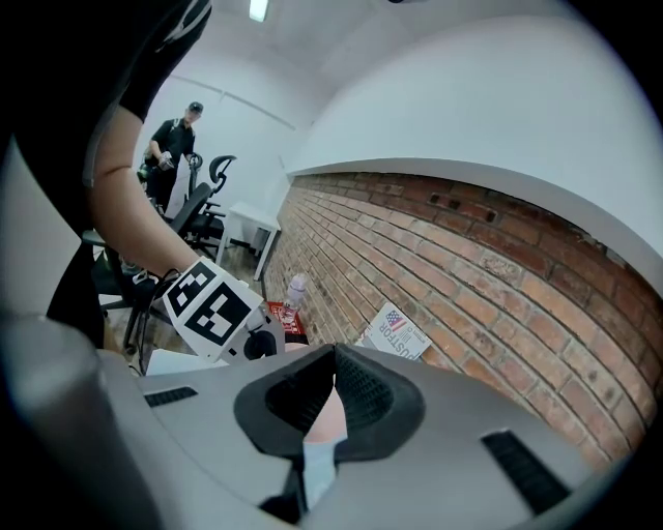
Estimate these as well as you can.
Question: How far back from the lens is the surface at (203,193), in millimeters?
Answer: About 754 millimeters.

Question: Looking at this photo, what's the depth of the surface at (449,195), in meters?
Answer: Roughly 0.480 meters from the viewpoint.

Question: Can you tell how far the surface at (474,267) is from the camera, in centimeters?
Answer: 36.8 centimeters from the camera.

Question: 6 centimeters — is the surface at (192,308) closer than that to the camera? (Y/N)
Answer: N

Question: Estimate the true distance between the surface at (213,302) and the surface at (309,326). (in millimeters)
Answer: Looks like 894 millimeters.

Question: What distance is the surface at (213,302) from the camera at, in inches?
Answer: The depth is 5.0 inches.

